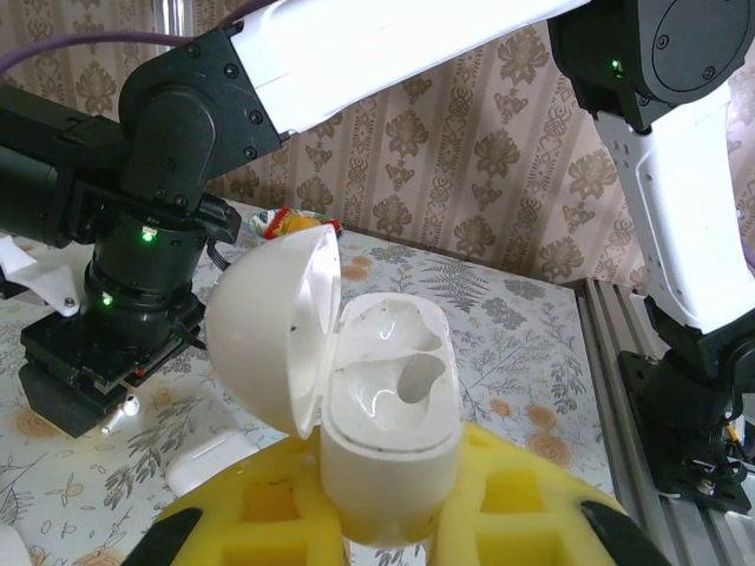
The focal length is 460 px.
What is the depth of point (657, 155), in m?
0.276
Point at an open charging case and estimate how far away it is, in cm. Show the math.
Pixel: (389, 413)
Opposite edges: (251, 251), (450, 491)
Apparent size = sqrt((450 - 251)**2 + (491 - 251)**2) = 312 px
Actual size ~ 4.8 cm
Distance from the camera = focal length * actual size / apparent size = 460 * 4.8 / 312 = 7.1 cm
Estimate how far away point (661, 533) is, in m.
0.340
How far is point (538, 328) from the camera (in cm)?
57.1
